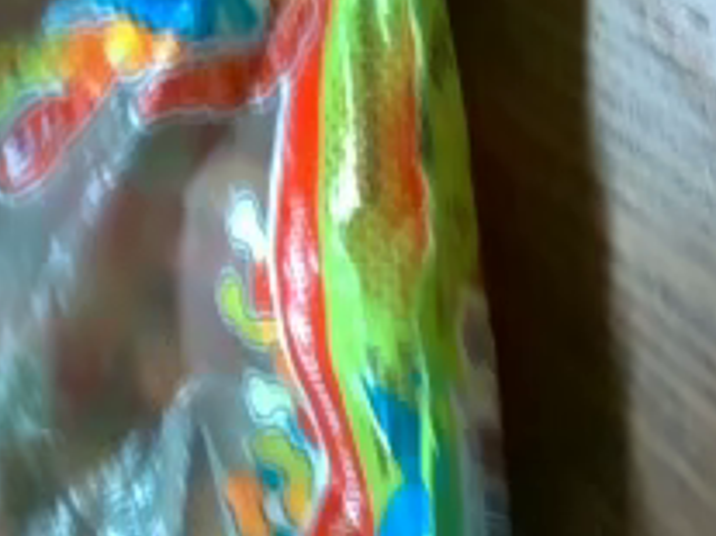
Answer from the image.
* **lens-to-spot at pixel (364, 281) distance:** 5.5 inches
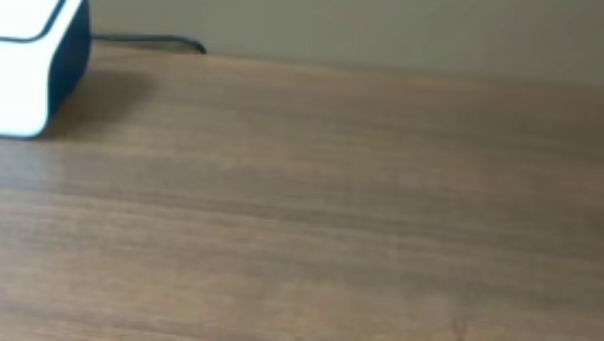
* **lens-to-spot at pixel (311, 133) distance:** 20.7 inches
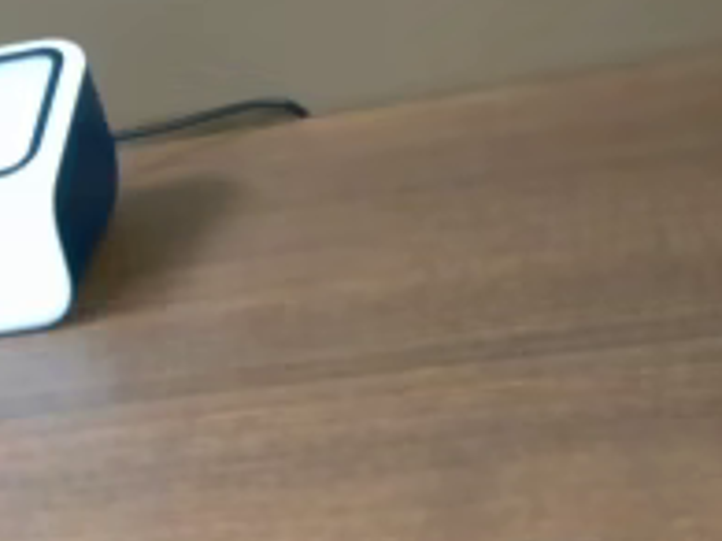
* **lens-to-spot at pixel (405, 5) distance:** 23.9 inches
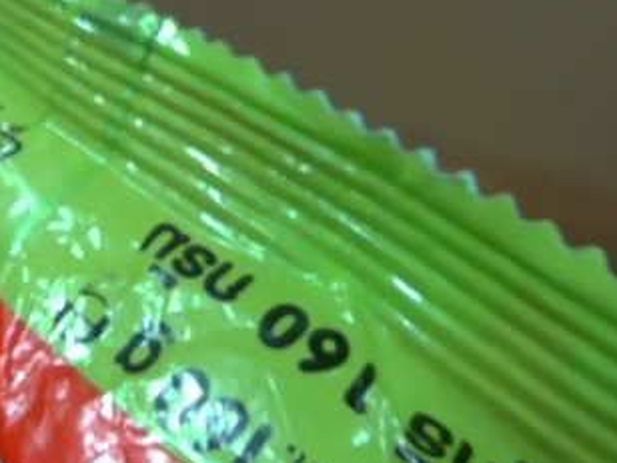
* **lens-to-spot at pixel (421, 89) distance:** 16.2 inches
